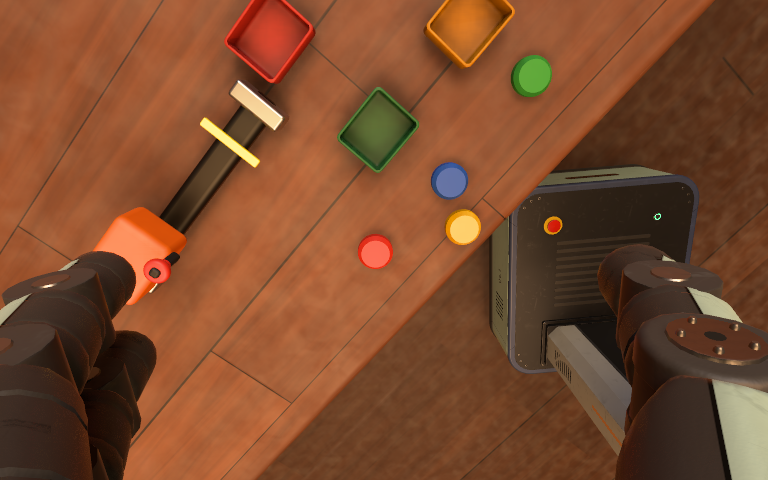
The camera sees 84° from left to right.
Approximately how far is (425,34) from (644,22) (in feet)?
0.77

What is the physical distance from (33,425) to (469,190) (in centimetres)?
47.3

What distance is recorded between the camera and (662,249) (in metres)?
1.12

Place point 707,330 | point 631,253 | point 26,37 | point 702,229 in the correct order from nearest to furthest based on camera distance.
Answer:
1. point 707,330
2. point 631,253
3. point 26,37
4. point 702,229

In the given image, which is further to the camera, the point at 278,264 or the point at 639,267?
the point at 278,264

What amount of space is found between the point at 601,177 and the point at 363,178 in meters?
0.87

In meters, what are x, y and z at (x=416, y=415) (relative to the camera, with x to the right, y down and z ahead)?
(0.119, 0.642, 1.567)

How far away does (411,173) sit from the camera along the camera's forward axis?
0.49 meters

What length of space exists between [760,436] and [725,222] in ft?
5.55

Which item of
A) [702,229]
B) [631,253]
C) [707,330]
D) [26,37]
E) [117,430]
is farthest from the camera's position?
[702,229]

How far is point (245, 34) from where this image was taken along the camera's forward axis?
0.44m

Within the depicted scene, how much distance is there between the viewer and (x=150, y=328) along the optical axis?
21.20 inches

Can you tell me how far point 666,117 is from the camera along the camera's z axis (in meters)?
1.28

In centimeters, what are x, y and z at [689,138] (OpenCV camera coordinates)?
(92.6, -30.8, 129.9)

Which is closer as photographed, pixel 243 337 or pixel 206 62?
pixel 206 62

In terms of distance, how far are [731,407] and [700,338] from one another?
0.02 m

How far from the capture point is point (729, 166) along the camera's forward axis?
4.366 ft

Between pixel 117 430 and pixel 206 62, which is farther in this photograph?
pixel 206 62

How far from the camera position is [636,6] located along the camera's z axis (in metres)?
0.45

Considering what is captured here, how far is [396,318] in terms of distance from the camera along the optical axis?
0.55 meters

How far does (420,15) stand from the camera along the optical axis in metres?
0.44

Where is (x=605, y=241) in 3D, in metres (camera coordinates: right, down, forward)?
(0.574, 0.004, 1.110)

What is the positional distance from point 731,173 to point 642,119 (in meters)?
0.35
